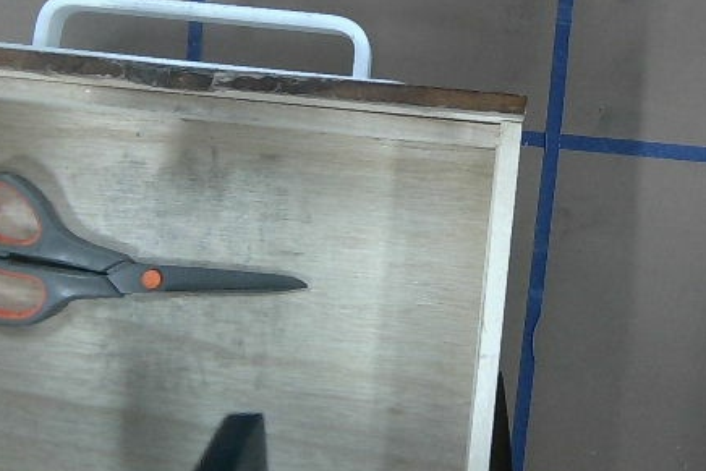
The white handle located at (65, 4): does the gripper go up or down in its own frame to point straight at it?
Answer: Up.
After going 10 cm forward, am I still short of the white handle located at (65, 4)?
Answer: Yes.
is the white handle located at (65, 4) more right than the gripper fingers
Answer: No.
